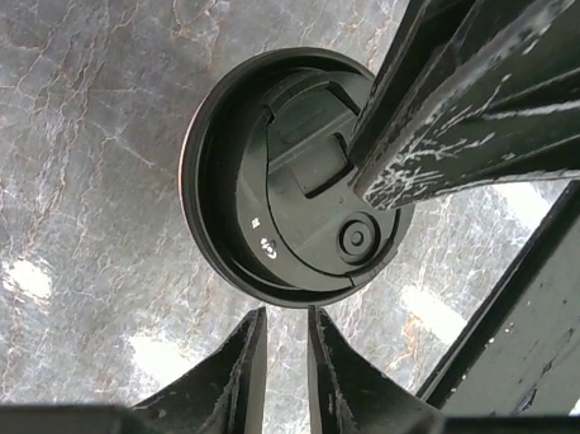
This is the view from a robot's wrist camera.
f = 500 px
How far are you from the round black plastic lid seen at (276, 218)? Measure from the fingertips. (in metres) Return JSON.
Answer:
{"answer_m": 0.031}
